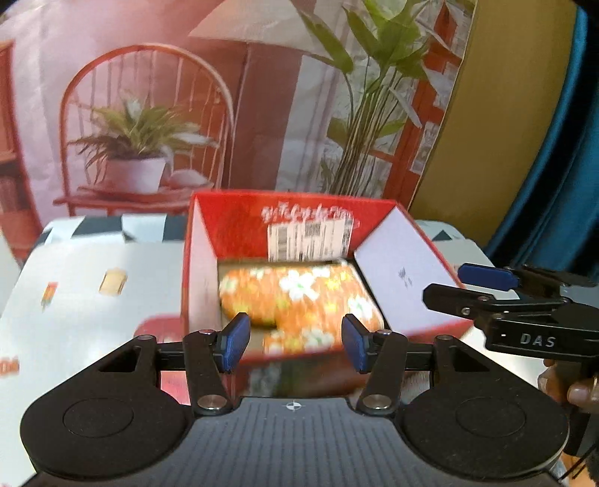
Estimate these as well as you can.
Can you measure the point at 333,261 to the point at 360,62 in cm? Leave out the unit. 40.8
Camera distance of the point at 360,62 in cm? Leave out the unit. 47.0
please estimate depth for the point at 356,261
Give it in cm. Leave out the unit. 44.0
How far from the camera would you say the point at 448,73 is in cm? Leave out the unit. 49.2
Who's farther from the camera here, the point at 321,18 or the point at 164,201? point at 164,201
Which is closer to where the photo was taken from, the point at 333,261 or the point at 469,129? point at 333,261
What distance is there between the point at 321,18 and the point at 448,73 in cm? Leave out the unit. 32.8
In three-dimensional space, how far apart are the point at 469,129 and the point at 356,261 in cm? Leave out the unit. 47.9
